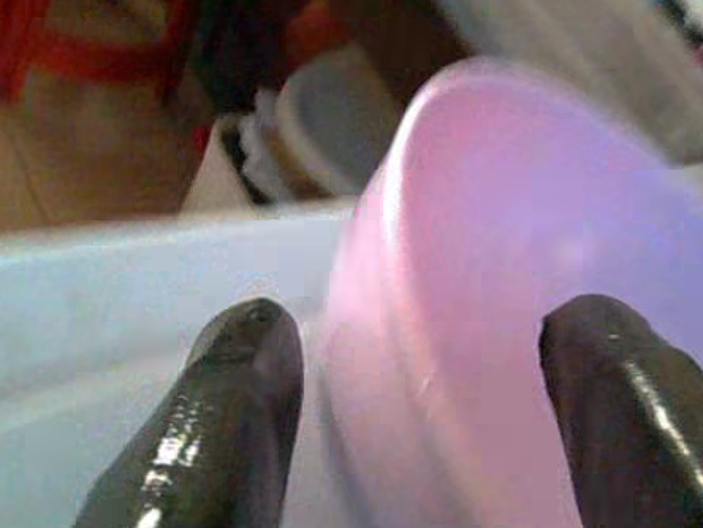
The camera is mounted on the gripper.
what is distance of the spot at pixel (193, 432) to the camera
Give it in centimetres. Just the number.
6.5
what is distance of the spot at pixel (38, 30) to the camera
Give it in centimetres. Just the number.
94.0
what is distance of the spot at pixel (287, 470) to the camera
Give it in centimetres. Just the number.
8.9
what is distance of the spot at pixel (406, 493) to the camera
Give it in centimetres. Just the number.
8.7
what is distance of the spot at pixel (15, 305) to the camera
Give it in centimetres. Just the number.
11.1
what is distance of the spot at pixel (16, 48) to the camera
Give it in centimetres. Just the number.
96.1
